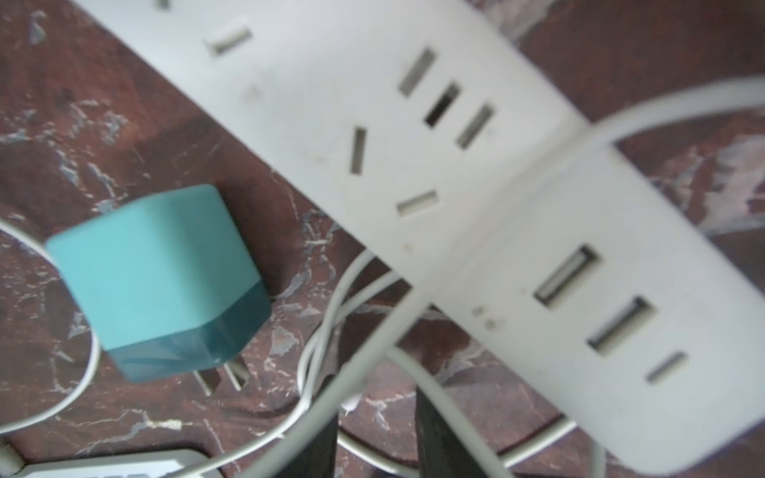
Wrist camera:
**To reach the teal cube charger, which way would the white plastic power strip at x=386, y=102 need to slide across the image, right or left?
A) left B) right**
A

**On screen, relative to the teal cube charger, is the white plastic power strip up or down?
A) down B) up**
B

